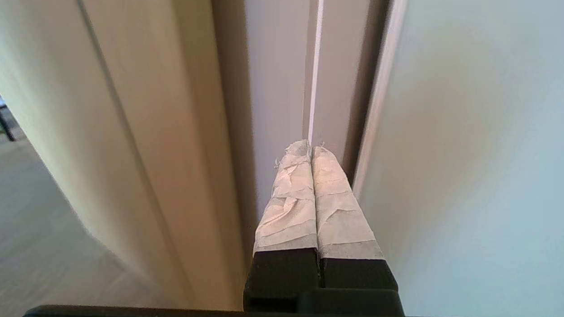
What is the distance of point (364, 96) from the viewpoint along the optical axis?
37.4 cm

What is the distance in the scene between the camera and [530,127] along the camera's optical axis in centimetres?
28.2

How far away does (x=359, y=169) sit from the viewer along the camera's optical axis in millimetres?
432

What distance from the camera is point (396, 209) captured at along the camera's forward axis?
430mm

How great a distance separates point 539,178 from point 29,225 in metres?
1.616

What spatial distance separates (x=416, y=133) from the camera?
1.156ft

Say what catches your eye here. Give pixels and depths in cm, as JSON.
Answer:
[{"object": "sliding wardrobe door", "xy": [478, 133], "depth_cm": 31.3}]

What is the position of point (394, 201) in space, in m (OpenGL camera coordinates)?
(0.163, -0.062, -0.425)

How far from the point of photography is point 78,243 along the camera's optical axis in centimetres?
113.7

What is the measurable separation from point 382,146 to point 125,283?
39.87 inches

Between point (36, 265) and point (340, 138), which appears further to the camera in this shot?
point (36, 265)

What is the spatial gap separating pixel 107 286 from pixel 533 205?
45.84 inches

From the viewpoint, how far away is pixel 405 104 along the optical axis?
34.2 cm

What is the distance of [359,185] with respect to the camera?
17.44 inches

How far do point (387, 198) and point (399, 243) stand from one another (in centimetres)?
8.8

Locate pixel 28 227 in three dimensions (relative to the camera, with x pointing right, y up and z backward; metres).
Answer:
(-1.048, -0.287, -1.193)
